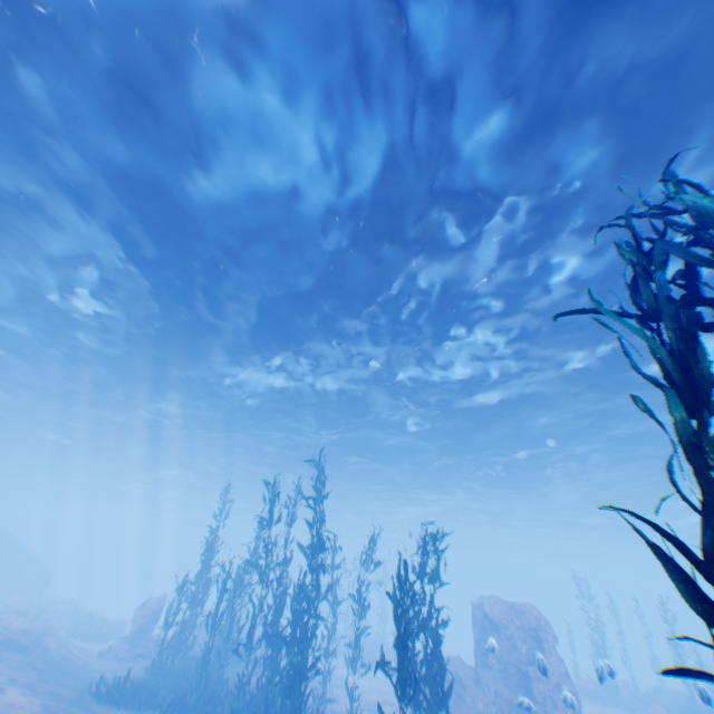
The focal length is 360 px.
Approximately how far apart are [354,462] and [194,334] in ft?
55.7

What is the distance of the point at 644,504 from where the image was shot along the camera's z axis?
29.7m

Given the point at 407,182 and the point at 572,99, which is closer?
the point at 572,99

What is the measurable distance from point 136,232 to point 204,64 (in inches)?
237

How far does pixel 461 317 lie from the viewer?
1343 centimetres

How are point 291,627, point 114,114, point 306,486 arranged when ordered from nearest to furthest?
point 114,114, point 291,627, point 306,486

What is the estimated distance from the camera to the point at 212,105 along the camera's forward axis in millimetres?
8375

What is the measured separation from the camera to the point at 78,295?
1464 centimetres

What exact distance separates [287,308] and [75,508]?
7581 cm

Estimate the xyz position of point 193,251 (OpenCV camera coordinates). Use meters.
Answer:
(-5.54, -3.58, 12.11)

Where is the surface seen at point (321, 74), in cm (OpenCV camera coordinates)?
(-75, -607, 767)

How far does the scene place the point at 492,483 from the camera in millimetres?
29188

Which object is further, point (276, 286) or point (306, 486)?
point (306, 486)

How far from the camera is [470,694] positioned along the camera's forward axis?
48.2 ft

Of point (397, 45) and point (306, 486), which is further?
point (306, 486)

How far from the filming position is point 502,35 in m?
6.87

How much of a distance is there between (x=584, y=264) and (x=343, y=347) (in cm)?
930

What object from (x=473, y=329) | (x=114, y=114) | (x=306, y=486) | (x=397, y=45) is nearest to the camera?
(x=397, y=45)

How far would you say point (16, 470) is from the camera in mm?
43344

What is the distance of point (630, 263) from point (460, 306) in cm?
913

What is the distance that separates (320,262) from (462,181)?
4.98 meters

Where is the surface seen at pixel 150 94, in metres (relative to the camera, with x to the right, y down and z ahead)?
(-4.82, -6.12, 8.32)

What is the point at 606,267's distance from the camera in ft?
35.9
